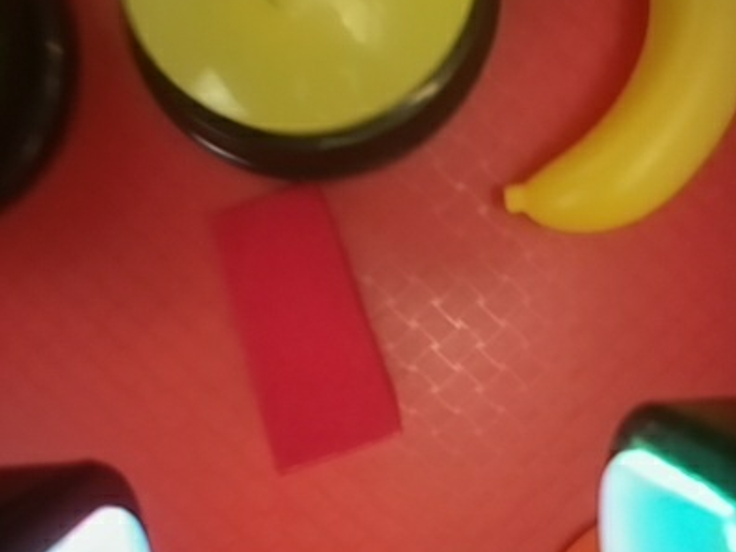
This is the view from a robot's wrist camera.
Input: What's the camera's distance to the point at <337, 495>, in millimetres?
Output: 167
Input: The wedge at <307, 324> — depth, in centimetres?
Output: 14.9
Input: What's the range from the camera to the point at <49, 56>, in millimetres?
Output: 142
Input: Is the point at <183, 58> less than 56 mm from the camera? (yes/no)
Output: no
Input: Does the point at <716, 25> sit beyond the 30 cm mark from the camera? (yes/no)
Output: no
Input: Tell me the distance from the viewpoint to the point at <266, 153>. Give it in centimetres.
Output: 13.9
